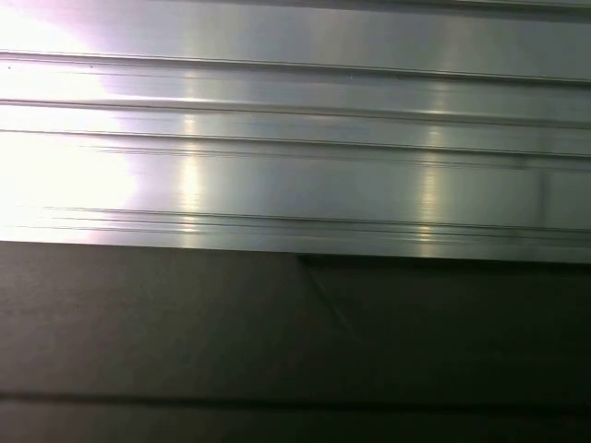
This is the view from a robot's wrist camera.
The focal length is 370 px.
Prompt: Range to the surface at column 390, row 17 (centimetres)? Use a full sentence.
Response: The distance between the lens and the surface at column 390, row 17 is 19.1cm.

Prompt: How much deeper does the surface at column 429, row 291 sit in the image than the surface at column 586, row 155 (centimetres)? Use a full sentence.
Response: The camera's distance to the surface at column 429, row 291 is greater than its distance to the surface at column 586, row 155 by 8.5cm.

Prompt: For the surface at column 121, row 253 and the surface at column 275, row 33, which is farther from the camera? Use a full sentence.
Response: Of the surface at column 121, row 253 and the surface at column 275, row 33, the more remote from the camera is the surface at column 121, row 253.

